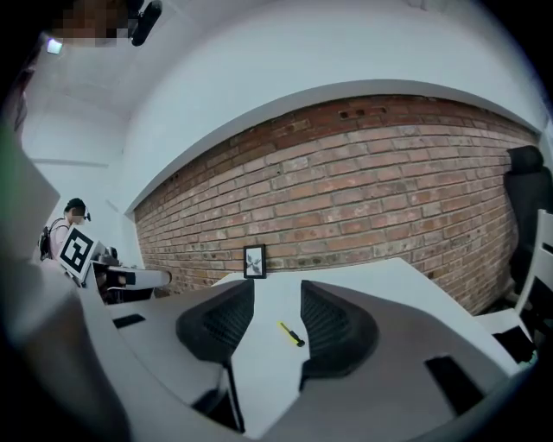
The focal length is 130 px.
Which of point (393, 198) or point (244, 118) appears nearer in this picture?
point (393, 198)

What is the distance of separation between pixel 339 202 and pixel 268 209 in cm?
29.4

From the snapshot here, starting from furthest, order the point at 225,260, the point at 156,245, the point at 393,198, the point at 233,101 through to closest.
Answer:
1. the point at 156,245
2. the point at 225,260
3. the point at 233,101
4. the point at 393,198

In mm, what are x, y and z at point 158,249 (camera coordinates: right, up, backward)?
(-1123, -282, -961)

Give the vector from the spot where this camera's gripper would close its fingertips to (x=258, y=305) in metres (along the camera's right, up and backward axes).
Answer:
(-0.051, -0.215, -0.253)

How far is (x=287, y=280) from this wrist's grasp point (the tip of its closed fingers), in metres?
0.42

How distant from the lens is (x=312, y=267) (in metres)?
0.52

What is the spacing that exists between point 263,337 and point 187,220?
2.679 feet

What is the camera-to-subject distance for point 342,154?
0.45 metres

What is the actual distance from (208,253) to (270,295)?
0.50 metres

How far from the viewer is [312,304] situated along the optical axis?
76mm

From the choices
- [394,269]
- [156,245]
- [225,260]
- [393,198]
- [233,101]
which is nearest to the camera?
[394,269]

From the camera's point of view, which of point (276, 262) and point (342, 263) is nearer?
point (342, 263)

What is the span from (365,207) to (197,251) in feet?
3.08

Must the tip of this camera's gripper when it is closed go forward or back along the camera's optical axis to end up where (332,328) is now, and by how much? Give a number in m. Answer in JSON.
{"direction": "back", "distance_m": 0.052}

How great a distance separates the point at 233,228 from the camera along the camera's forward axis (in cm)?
63.7

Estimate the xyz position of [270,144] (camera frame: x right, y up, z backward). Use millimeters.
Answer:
(-34, 340, -543)

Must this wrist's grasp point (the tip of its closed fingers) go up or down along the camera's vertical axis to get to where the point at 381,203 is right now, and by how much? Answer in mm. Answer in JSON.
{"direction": "up", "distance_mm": 114}

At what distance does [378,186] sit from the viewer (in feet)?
1.36

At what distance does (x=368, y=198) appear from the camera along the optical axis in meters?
0.43

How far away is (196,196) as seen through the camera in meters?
0.72

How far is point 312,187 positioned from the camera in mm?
499

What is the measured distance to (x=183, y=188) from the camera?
0.76 meters

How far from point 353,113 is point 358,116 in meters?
0.02

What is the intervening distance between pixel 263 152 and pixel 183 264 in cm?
94.8

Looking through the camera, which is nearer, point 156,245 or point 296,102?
point 296,102

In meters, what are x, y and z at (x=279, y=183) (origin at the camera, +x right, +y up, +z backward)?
(0.009, 0.153, -0.543)
